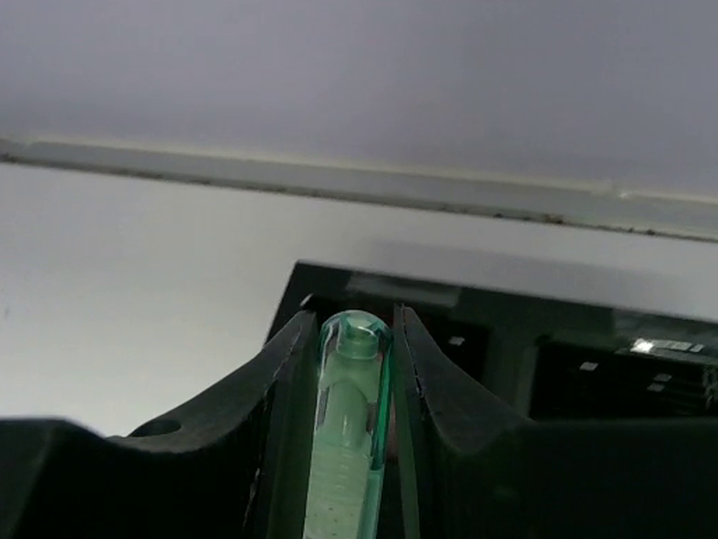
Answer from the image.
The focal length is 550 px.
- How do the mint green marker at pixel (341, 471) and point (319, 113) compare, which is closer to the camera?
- The closer one is the mint green marker at pixel (341, 471).
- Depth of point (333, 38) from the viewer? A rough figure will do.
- Roughly 34cm.
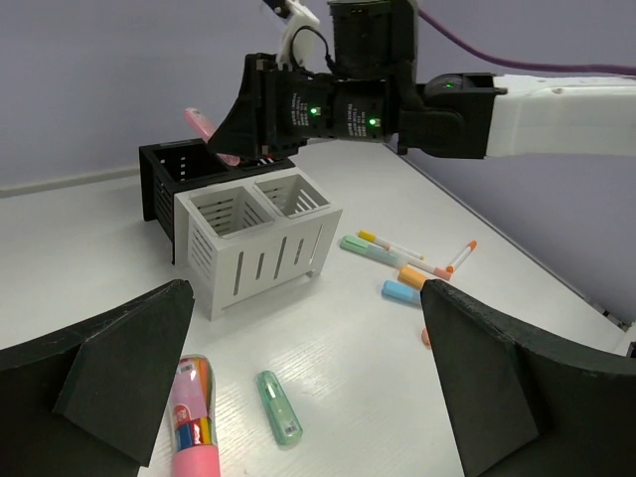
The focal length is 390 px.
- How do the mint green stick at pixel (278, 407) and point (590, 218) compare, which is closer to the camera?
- The closer one is the mint green stick at pixel (278, 407).
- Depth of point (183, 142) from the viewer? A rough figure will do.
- Roughly 54cm.
